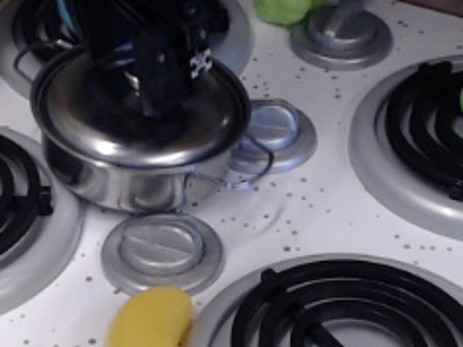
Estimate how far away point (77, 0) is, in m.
0.512
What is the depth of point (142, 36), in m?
0.472
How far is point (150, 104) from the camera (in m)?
0.505
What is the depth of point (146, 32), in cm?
47.2
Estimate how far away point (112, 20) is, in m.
0.534
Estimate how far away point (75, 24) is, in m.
0.526
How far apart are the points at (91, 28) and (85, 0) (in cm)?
1.6
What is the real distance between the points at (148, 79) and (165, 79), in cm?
0.8
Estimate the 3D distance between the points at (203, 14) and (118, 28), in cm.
9.4
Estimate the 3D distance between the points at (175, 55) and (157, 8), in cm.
2.4
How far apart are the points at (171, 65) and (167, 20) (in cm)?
2.6
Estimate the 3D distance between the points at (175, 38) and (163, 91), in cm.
2.7
